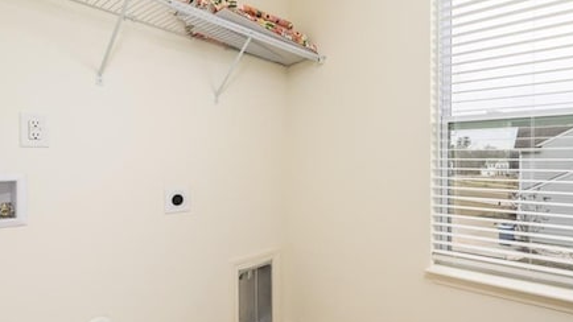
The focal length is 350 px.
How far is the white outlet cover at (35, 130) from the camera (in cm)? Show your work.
Edge pixels: (34, 113), (34, 148)
Real size ≈ 12.1 cm
Size in pixels = 148 - 113 = 35 px
Distance = focal length × real size / size in pixels = 350 × 12.1 / 35 = 121.0 cm
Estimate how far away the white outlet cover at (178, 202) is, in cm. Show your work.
Edge pixels: (165, 201), (189, 201)
Real size ≈ 11.5 cm
Size in pixels = 189 - 165 = 24 px
Distance = focal length × real size / size in pixels = 350 × 11.5 / 24 = 167.7 cm
